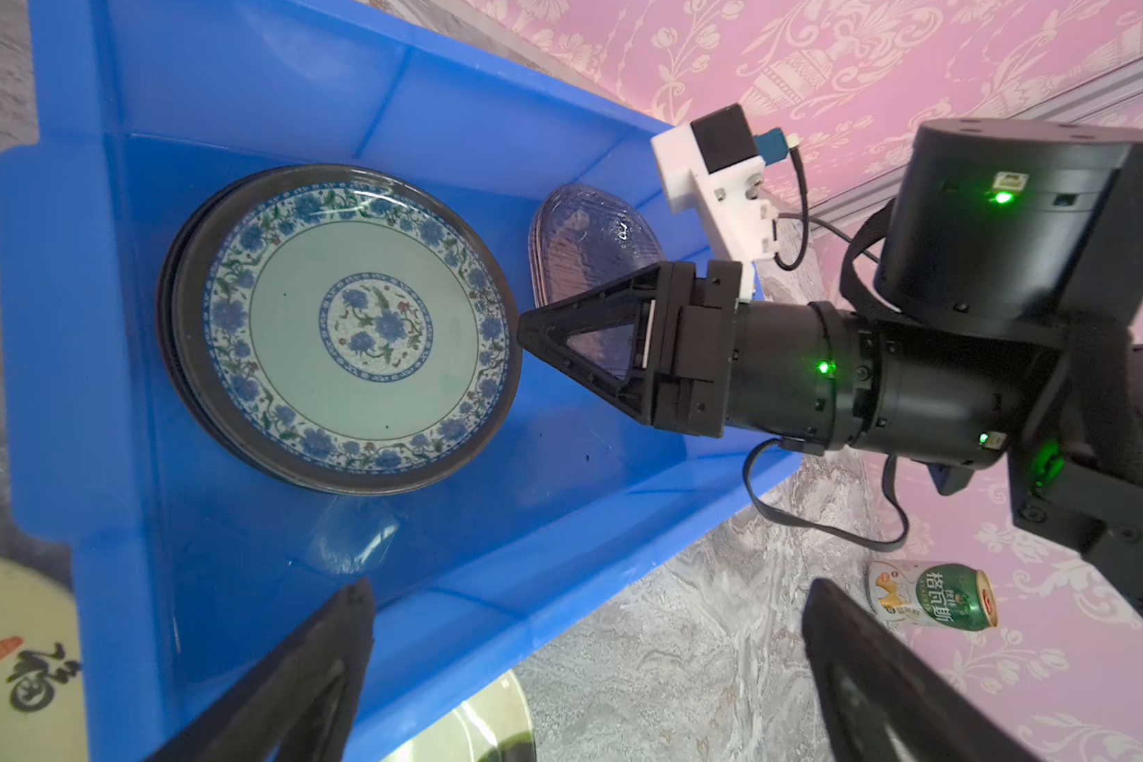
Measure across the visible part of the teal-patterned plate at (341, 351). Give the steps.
Real size ≈ 14.4 cm
Opposite edges: (340, 166), (340, 492)
Apparent size = 492 − 166 = 326 px
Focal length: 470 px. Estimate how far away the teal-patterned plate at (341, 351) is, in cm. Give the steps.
Distance from the camera = focal length × real size ÷ apparent size = 470 × 14.4 ÷ 326 = 20.8 cm
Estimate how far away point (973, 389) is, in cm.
17.2
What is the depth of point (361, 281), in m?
0.233
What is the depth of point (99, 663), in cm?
10.1
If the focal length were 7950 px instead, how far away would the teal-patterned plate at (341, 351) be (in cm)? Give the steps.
Distance from the camera = focal length × real size ÷ apparent size = 7950 × 14.4 ÷ 326 = 351.2 cm
